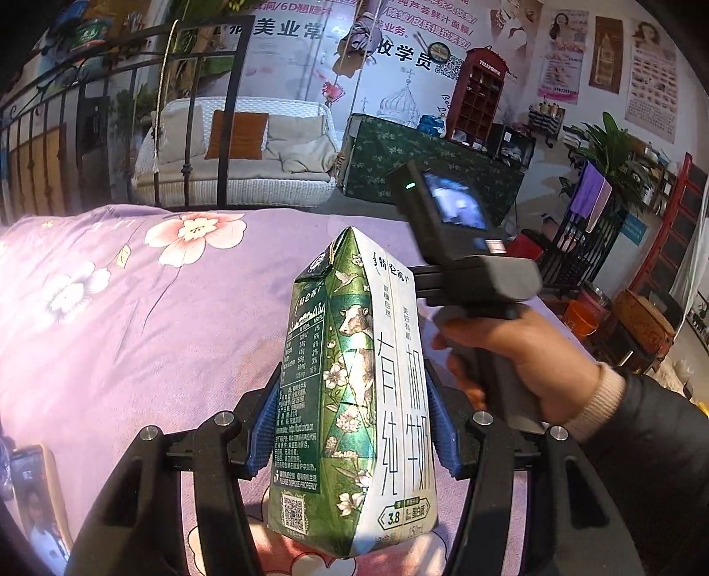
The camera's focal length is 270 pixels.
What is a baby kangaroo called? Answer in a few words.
A joey
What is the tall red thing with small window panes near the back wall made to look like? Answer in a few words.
A telephone box
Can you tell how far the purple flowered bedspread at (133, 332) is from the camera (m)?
About 0.21 m
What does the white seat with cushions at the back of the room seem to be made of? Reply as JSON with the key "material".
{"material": "woven wicker"}
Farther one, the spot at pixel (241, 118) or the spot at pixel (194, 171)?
The spot at pixel (241, 118)
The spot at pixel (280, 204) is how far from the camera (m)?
About 1.31 m
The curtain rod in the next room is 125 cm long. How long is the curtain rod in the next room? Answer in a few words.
125 cm
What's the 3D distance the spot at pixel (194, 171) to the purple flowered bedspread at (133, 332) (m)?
About 1.33 m
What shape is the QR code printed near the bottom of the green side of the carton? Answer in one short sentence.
The QR code is square.
